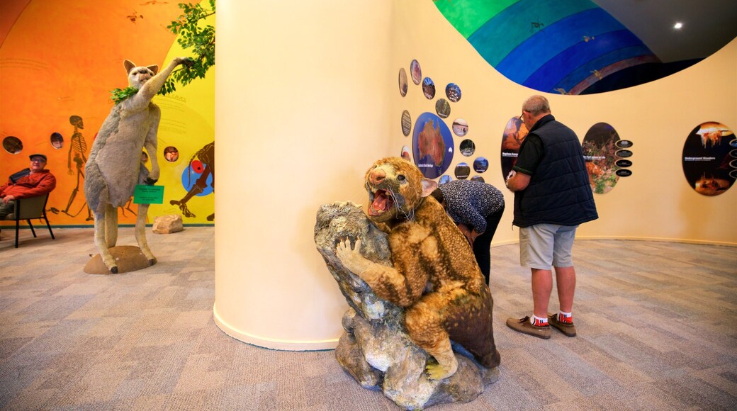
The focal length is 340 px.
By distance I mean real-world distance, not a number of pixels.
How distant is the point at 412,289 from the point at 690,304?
3200mm

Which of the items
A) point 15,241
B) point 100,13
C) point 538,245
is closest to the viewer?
point 538,245

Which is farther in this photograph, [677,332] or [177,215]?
[177,215]

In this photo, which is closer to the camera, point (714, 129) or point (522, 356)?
point (522, 356)

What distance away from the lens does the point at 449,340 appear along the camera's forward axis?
1609mm

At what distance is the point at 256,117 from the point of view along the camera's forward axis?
6.50 feet

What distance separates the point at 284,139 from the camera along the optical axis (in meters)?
1.95

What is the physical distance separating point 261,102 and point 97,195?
2733 mm

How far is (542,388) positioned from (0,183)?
26.6 feet

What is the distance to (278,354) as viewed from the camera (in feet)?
6.72

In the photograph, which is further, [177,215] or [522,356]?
[177,215]

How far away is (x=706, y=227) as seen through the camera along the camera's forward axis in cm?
610

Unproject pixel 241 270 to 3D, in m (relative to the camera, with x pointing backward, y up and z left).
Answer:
(-2.15, -0.41, 0.81)

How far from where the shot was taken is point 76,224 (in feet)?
19.7

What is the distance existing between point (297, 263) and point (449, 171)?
11.1ft

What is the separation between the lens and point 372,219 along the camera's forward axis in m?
1.54

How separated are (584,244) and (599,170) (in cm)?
159

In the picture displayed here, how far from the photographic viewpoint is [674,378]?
192 cm

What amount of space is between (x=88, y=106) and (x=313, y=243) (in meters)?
6.24

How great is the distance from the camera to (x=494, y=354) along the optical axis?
5.79ft

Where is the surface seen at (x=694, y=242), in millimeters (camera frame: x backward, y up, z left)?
(-6141, -675, -5912)

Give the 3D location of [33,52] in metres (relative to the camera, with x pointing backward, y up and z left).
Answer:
(-5.55, 2.51, 5.50)

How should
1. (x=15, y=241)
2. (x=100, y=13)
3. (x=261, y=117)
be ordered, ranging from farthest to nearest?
1. (x=100, y=13)
2. (x=15, y=241)
3. (x=261, y=117)
